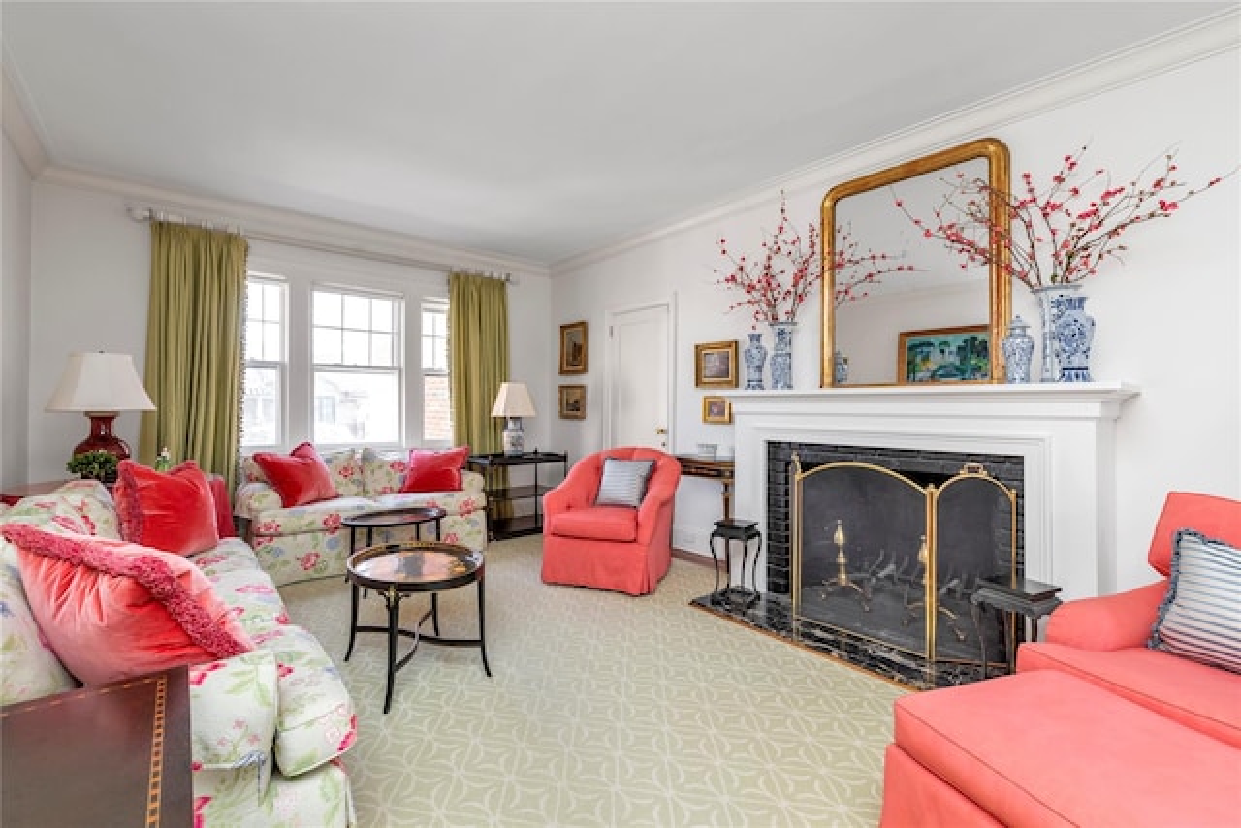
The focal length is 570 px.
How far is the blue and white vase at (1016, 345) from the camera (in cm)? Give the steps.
Edges: (1018, 316), (1018, 383)
Physical span ≈ 30.2 cm
Apparent span = 383 - 316 = 67 px
Depth = focal length * physical span / apparent span = 570 * 30.2 / 67 = 256.9 cm
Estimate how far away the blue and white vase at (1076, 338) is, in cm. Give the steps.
Edges: (1074, 294), (1074, 382)
Physical span ≈ 37.1 cm
Apparent span = 382 - 294 = 88 px
Depth = focal length * physical span / apparent span = 570 * 37.1 / 88 = 240.3 cm
